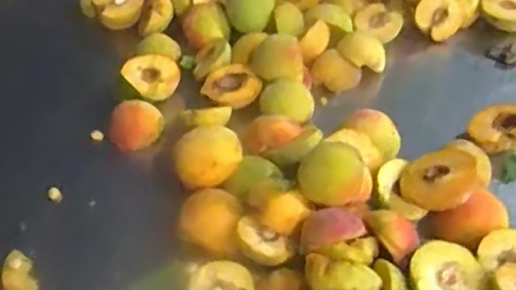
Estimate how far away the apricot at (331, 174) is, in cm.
51.3
